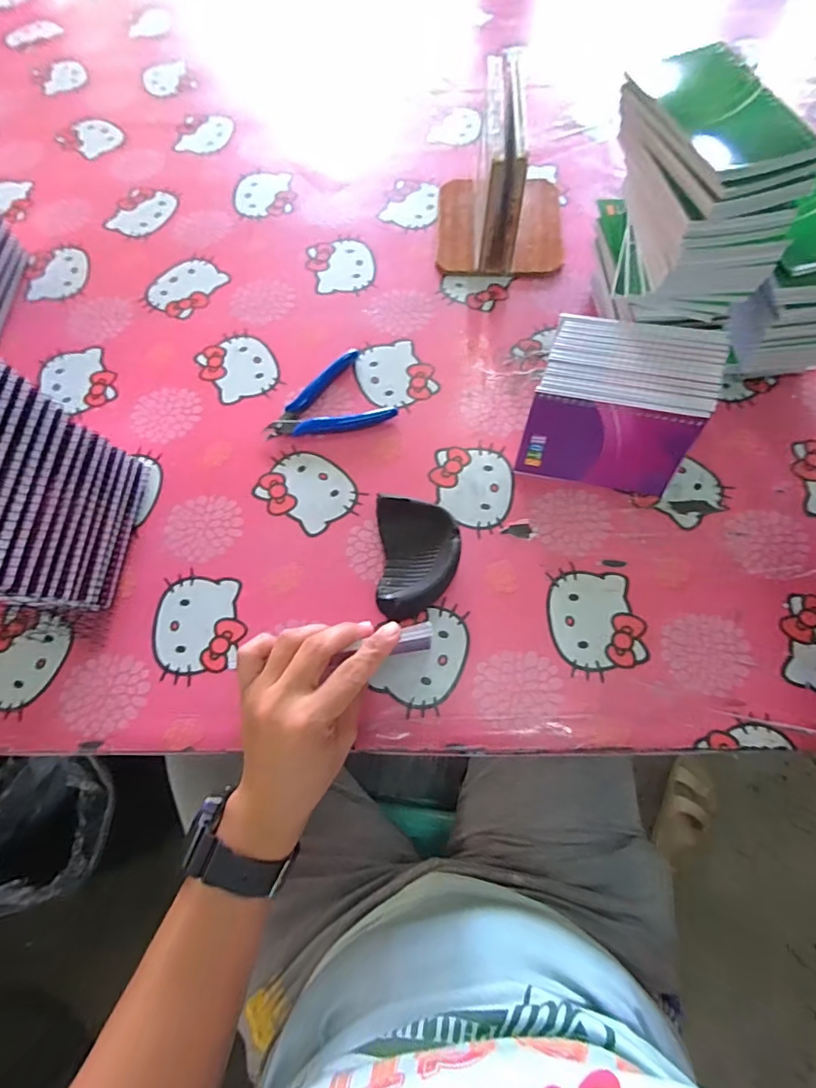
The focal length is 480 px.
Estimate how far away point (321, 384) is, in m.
0.451
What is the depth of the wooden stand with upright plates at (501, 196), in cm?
49.1
